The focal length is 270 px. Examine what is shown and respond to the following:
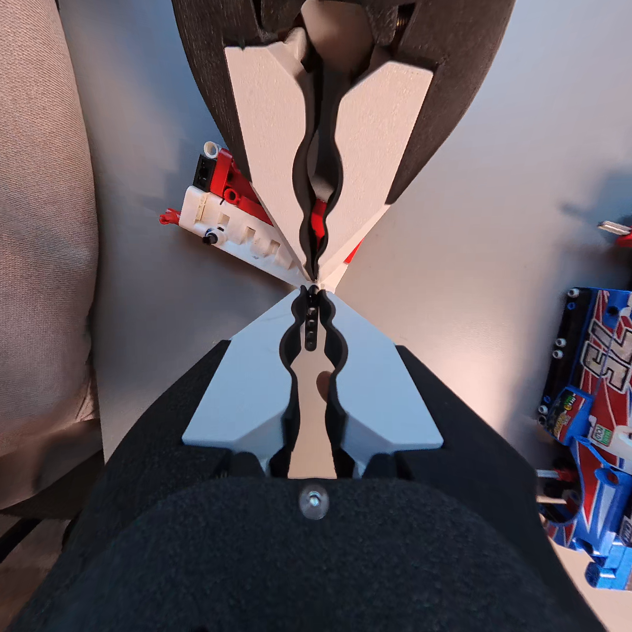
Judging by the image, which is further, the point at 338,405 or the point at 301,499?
the point at 338,405

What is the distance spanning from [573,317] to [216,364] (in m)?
0.208

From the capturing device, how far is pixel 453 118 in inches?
3.19

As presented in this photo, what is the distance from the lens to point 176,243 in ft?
0.541

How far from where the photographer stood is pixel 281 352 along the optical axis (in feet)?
0.297

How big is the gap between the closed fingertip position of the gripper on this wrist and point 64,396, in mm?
164

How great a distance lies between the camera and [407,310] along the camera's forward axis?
17.2cm

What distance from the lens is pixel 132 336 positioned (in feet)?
0.587

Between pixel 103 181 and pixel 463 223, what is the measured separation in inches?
8.53

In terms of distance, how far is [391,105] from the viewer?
0.267 feet

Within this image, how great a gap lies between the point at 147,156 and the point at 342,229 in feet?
0.421

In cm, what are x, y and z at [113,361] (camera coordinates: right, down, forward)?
(-13.9, 3.2, 18.3)

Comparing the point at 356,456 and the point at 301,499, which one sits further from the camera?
the point at 356,456

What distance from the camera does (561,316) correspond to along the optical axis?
171mm

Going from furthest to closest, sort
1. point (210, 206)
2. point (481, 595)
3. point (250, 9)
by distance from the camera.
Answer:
point (210, 206)
point (250, 9)
point (481, 595)

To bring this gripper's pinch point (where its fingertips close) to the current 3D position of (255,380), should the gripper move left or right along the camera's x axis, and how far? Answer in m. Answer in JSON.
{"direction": "left", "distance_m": 0.018}

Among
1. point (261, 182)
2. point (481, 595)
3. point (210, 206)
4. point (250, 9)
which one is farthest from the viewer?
point (210, 206)

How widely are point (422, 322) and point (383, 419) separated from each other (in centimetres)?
11.9

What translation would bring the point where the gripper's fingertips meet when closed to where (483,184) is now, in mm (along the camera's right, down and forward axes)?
(98, -62, 2)

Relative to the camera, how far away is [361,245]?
16.4 cm

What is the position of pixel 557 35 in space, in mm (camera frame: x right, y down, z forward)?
(126, -146, 138)

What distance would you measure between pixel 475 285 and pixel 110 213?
23.0 centimetres

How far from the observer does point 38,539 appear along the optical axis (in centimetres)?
116.0

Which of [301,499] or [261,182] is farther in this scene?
[261,182]

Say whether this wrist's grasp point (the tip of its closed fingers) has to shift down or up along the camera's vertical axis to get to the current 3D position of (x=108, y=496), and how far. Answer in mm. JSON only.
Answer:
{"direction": "down", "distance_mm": 51}

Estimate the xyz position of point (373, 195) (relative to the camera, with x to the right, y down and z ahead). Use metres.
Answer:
(0.022, -0.047, 0.103)

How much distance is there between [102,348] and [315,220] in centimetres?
16.7
